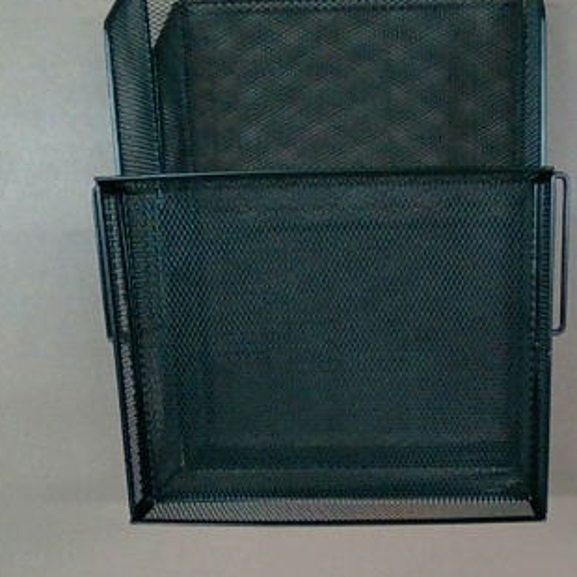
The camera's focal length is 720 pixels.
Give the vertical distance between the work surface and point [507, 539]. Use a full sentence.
Measured up from the work surface, point [507, 539] is at 0.0 cm.
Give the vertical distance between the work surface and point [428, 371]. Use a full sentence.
Relative to the work surface, the height of point [428, 371] is 1.6 cm.
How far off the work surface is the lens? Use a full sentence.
The camera is 55.0 cm above the work surface.
